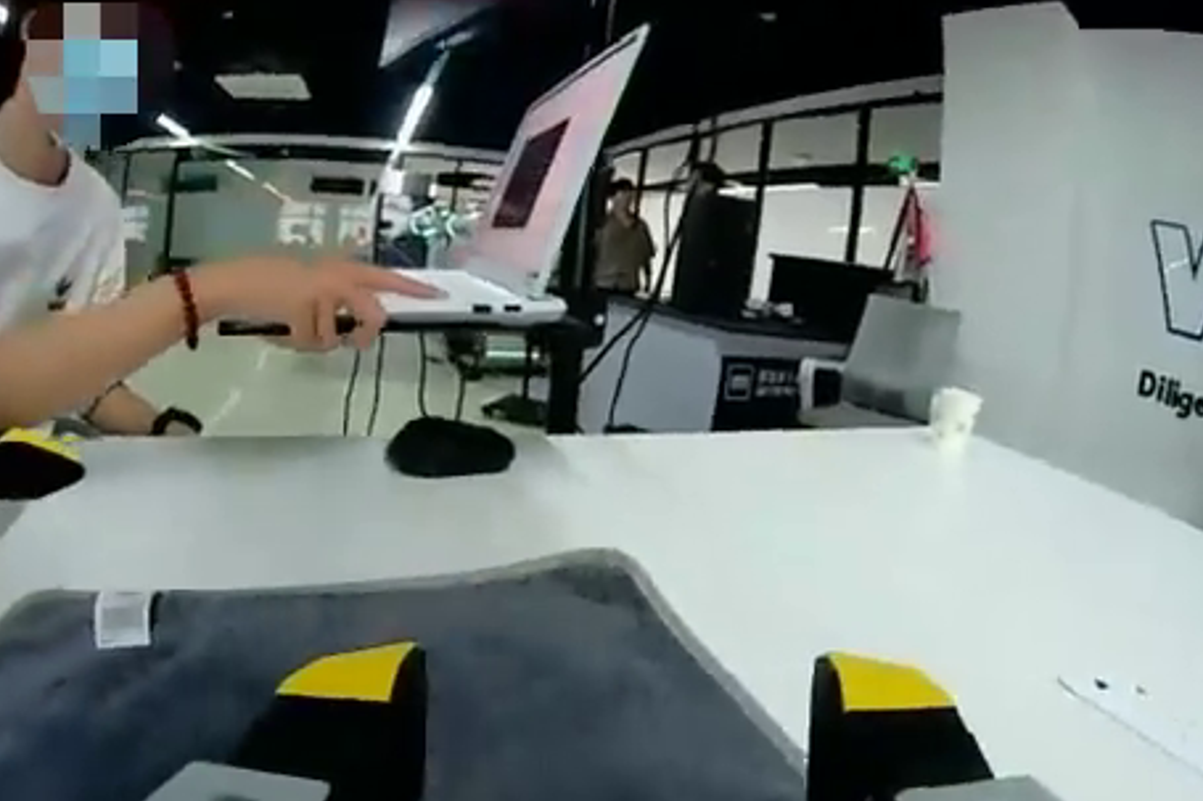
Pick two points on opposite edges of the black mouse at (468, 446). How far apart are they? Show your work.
Actual size ≈ 10.2 cm
Edge pixels: (387, 446), (514, 446)
Apparent size = 514 - 387 = 127 px
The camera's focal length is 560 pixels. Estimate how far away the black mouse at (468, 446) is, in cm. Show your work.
Distance = focal length × actual size / apparent size = 560 × 10.2 / 127 = 45.0 cm
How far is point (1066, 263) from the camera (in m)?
1.686
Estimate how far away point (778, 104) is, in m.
3.944
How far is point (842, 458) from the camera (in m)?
0.593
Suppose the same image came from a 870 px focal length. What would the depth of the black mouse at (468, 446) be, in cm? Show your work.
Distance = focal length × actual size / apparent size = 870 × 10.2 / 127 = 69.9 cm
